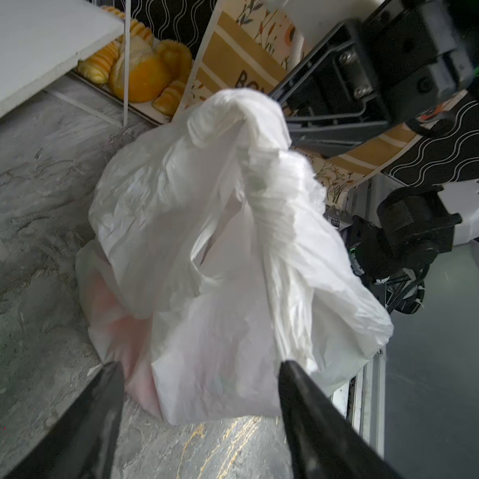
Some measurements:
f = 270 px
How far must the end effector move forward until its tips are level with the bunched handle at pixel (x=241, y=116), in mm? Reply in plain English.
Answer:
Only counting the approach direction, the bunched handle at pixel (x=241, y=116) is forward of the fingertip plane by 60 mm.
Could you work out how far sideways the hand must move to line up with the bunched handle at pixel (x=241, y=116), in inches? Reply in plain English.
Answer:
The off-center distance of the bunched handle at pixel (x=241, y=116) from the gripper centerline is 0.7 in to the right.
